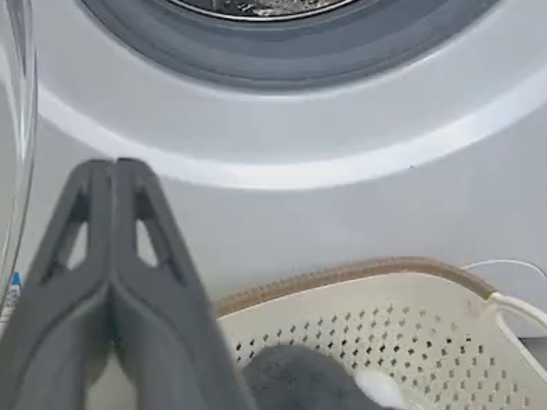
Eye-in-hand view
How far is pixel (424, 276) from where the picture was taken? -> 61.0 cm
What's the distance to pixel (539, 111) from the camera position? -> 52.7 cm
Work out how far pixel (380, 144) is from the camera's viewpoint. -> 54.5 cm
